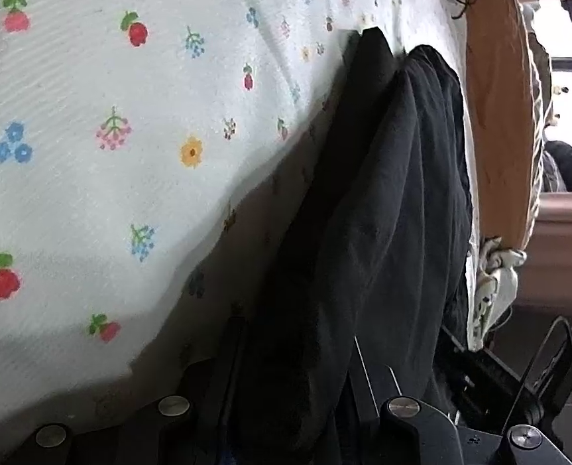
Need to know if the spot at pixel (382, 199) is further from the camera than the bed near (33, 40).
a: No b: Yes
b
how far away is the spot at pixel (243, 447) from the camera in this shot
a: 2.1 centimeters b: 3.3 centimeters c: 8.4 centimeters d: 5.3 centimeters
c
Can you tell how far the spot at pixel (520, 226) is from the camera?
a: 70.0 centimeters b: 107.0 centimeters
b
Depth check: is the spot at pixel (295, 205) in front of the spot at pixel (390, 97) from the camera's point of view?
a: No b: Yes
b
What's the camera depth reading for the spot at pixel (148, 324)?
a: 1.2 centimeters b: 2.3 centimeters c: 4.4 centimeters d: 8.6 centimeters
d
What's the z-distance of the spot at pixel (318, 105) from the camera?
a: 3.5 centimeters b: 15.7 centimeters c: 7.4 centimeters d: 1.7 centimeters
b
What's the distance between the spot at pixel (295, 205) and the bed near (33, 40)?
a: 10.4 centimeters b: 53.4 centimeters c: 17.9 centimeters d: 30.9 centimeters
a
